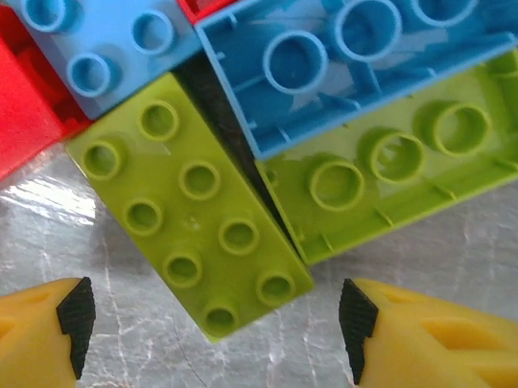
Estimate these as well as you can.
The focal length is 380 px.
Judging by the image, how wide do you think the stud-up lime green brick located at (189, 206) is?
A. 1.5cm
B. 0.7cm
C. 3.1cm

C

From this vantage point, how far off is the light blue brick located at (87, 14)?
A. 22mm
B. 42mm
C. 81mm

C

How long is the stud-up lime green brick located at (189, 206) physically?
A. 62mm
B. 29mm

A

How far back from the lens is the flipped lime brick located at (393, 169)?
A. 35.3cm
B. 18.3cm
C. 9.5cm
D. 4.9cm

C

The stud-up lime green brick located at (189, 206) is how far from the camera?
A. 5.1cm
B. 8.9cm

B

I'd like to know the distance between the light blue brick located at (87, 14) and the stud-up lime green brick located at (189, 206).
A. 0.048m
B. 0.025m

A

